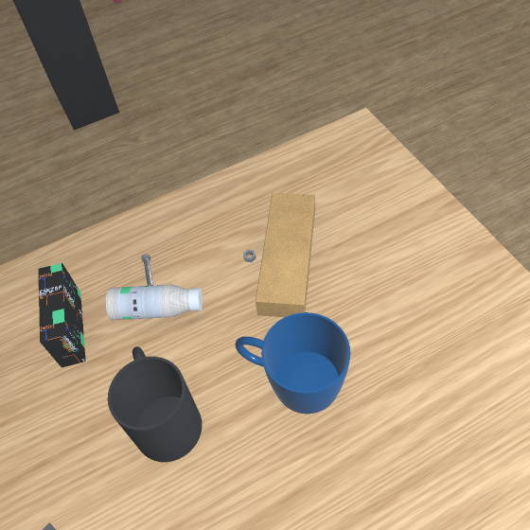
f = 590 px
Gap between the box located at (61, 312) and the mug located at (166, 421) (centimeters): 8.7 centimetres
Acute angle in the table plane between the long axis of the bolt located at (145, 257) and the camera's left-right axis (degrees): 76°
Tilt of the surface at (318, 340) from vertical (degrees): 7°
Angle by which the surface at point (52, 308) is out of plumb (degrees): 90°
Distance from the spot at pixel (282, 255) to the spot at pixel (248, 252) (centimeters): 6.5 centimetres
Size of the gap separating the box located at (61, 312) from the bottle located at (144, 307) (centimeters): 4.0 centimetres
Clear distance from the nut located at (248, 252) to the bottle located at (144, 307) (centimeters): 8.1 centimetres
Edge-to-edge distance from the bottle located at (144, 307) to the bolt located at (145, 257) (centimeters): 1.5 centimetres
